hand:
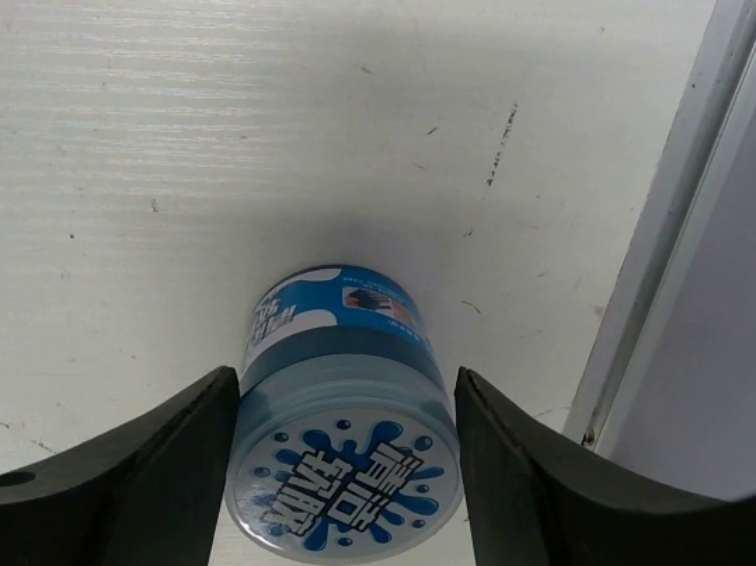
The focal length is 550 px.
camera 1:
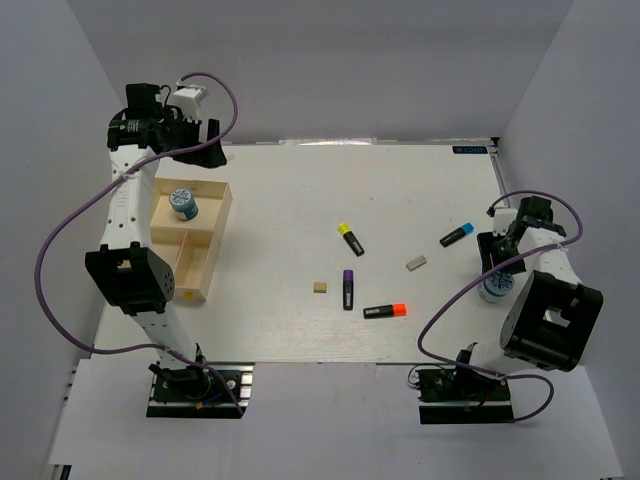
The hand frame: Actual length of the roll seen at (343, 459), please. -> 9.1 centimeters
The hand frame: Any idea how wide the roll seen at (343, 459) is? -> 5.6 centimeters
